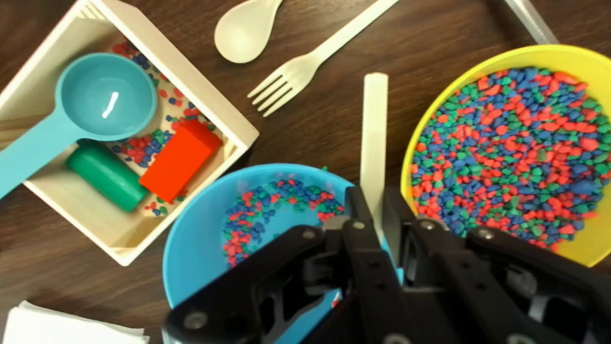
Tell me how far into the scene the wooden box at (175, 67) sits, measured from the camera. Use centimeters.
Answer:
The wooden box at (175, 67) sits about 23.3 cm away.
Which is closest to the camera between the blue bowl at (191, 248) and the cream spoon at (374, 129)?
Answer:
the cream spoon
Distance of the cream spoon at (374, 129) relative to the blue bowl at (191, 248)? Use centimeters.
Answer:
It comes to 18.2 cm.
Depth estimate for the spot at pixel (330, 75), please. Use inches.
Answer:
About 11.1 in.
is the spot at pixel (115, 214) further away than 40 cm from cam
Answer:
No
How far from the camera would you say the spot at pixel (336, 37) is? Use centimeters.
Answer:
Its depth is about 26.6 cm.
